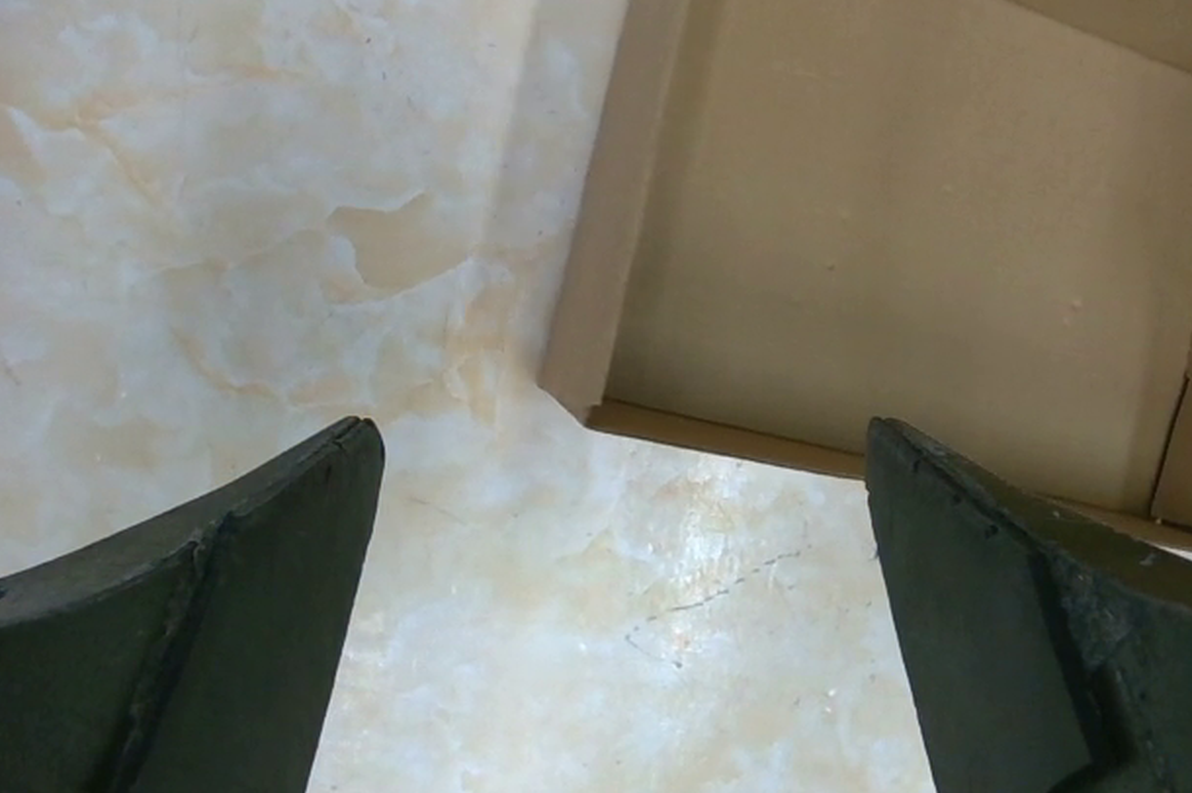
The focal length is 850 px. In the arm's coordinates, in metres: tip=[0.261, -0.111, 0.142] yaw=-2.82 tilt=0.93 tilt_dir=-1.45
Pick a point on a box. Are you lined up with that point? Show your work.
Box: at (993, 186)
Going straight down, the gripper lands at: (520, 404)
Offset right in the picture ≈ 0.176 m
Offset up in the picture ≈ 0.079 m
Picture right, in the arm's axes = (cos(yaw), sin(yaw)) = (cos(-2.82), sin(-2.82)) = (-0.949, -0.316)
Picture up, in the arm's axes = (-sin(yaw), cos(yaw)) = (0.316, -0.949)
Move = offset right × picture right + offset up × picture up = 0.176 × (-0.949, -0.316) + 0.079 × (0.316, -0.949) = (-0.142, -0.131) m
Target = tip + move = (0.261, -0.111) + (-0.142, -0.131) = (0.119, -0.242) m
Length of the move = √((-0.142)² + (-0.131)²) = 0.193 m
Lined up (within 0.02 m)? 0.193 ≥ 0.02, so no
